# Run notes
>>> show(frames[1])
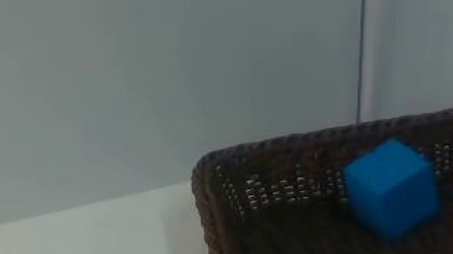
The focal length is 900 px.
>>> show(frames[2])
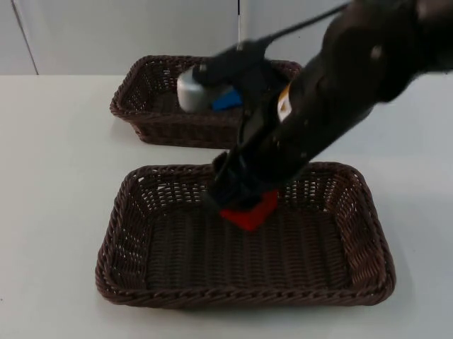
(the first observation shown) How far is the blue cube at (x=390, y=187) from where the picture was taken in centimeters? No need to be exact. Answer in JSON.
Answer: {"value_cm": 68}
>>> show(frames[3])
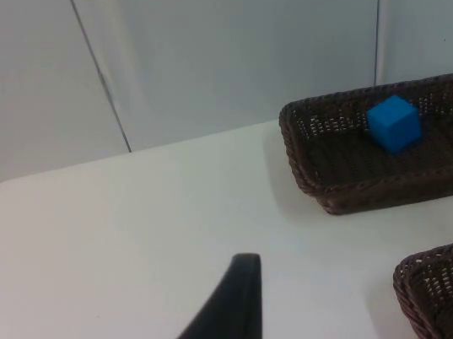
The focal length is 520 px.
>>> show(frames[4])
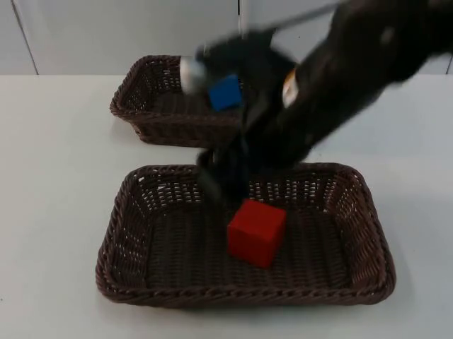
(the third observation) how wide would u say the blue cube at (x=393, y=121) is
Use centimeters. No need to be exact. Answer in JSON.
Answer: {"value_cm": 7}
